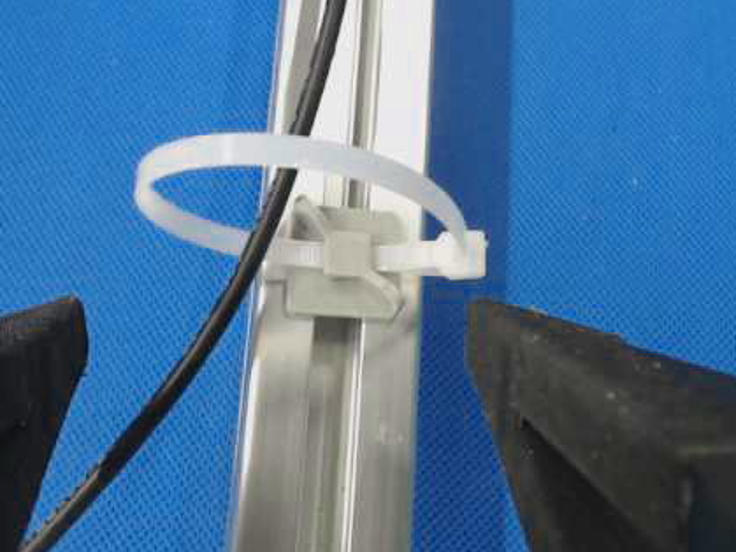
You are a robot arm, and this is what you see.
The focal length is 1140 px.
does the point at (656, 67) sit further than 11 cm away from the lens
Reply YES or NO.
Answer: YES.
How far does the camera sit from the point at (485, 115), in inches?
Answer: 9.9
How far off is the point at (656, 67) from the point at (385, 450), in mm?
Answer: 119
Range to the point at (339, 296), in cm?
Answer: 19.7
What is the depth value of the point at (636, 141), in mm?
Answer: 254
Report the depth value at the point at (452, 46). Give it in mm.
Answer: 257
